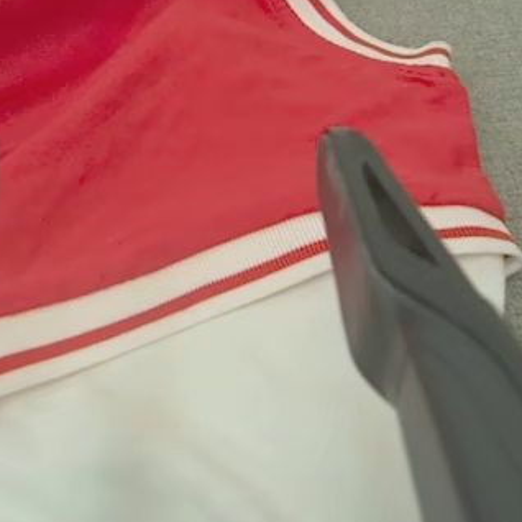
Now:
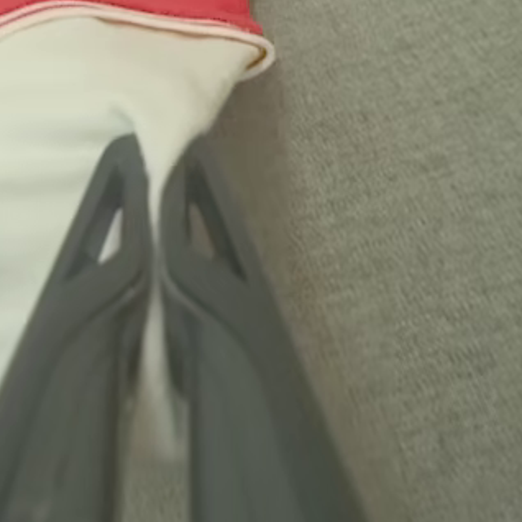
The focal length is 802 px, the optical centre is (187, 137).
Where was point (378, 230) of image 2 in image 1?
out of view
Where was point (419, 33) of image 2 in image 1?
out of view
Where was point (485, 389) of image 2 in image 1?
out of view
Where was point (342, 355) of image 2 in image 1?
out of view
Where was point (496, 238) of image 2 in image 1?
out of view
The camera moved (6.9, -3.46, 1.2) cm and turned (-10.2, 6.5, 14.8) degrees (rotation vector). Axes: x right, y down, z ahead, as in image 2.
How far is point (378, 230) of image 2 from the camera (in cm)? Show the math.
Match in image 1: out of view, so can't triangulate
Depth ~ 17.4 cm
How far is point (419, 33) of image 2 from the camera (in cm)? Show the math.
Match in image 1: out of view, so can't triangulate
Depth ~ 20.5 cm
